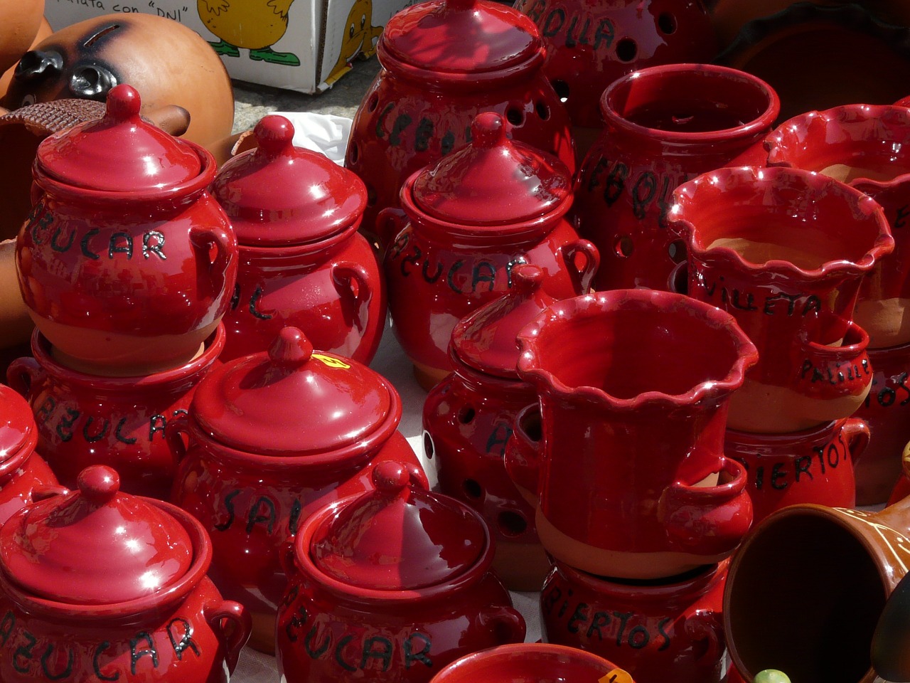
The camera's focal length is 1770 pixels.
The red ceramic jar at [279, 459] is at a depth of 96.6 centimetres.
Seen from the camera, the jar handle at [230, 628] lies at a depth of 93.8 centimetres.
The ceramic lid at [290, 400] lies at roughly 97.9 centimetres from the camera.
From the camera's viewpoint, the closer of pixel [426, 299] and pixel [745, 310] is pixel [745, 310].
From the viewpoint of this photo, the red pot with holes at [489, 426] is 103.6 centimetres away.
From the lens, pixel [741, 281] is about 95.6 centimetres away.
